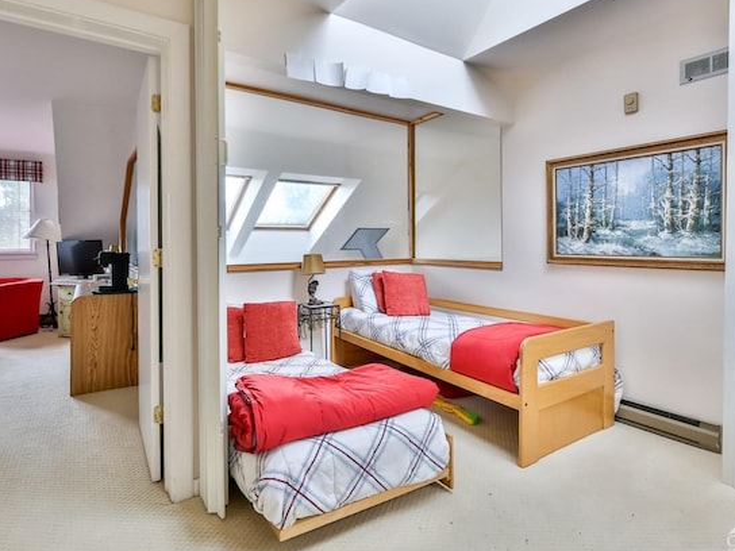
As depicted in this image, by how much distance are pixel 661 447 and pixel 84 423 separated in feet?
10.9

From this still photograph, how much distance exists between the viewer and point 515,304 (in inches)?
136

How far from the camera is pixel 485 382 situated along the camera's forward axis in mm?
2396

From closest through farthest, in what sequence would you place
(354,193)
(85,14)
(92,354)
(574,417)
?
1. (85,14)
2. (574,417)
3. (92,354)
4. (354,193)

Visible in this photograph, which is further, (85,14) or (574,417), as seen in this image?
(574,417)

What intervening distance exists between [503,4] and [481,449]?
267cm

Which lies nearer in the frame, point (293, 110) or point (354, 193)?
point (293, 110)

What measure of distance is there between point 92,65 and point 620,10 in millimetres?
3216

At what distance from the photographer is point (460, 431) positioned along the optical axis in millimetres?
2570

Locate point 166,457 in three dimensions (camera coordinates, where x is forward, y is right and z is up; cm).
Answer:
(180, -87, -78)

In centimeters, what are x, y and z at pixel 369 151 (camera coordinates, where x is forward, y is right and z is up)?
(391, 1, 113)

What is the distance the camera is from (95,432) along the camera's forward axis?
93.8 inches

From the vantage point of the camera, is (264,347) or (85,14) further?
(264,347)

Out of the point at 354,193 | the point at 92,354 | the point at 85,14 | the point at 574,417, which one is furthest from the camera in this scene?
the point at 354,193

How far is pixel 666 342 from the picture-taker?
2637mm

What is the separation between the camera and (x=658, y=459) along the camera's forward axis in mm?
2276

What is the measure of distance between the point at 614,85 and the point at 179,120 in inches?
105

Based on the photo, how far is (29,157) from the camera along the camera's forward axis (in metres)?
5.26

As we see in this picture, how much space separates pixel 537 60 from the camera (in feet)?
9.89

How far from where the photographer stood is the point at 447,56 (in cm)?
299

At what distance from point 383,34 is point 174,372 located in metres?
2.33

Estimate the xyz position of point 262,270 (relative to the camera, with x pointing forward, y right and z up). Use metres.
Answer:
(3.37, -0.84, 0.04)

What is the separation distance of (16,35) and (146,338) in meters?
1.95
